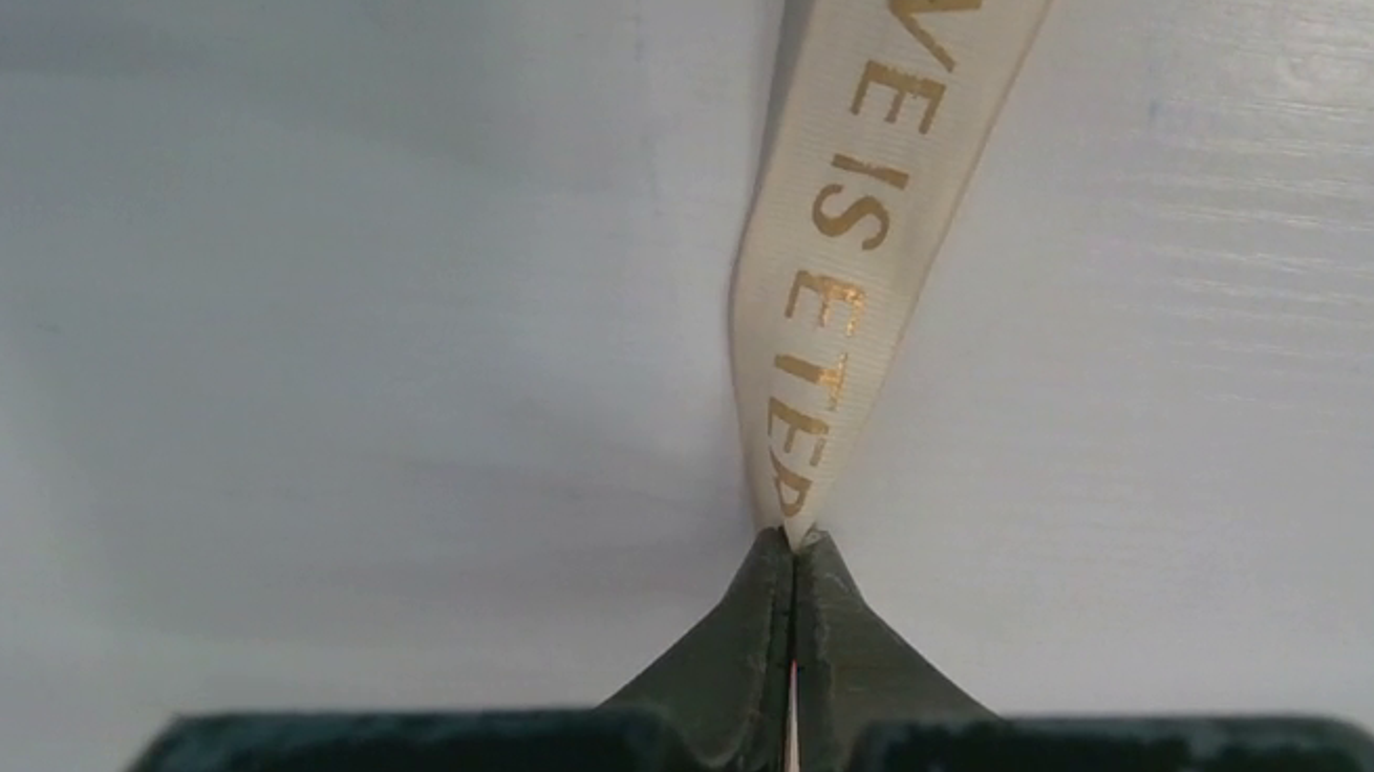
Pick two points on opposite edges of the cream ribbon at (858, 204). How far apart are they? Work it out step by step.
Physical span ≈ 2.4 cm
Edge pixels: (767, 164), (940, 240)
Apparent span = √((940 − 767)² + (240 − 164)²) = 189 px
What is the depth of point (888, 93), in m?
0.11
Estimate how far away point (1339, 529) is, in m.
0.15
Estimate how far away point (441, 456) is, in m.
0.14
